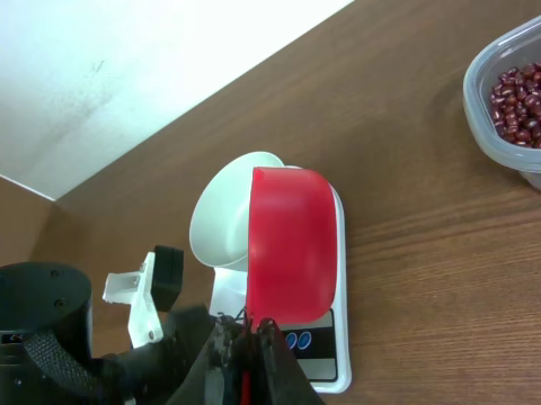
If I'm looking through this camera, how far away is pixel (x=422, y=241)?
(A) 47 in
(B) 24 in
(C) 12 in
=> C
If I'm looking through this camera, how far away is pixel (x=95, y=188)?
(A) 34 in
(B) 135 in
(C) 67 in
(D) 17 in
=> A
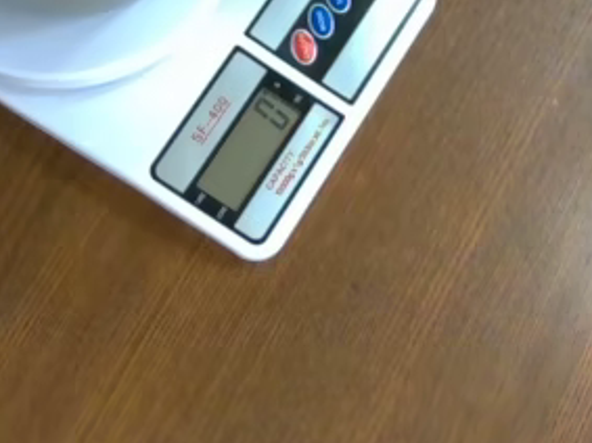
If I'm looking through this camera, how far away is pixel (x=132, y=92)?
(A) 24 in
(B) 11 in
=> B
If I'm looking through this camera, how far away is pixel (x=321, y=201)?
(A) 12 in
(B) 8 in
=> A
